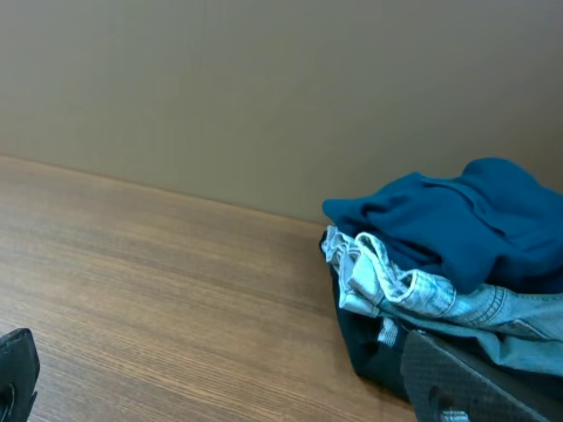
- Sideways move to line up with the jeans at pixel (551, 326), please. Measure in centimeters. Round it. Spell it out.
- right: twenty-eight centimetres
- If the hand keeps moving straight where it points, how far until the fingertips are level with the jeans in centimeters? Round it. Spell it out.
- nineteen centimetres
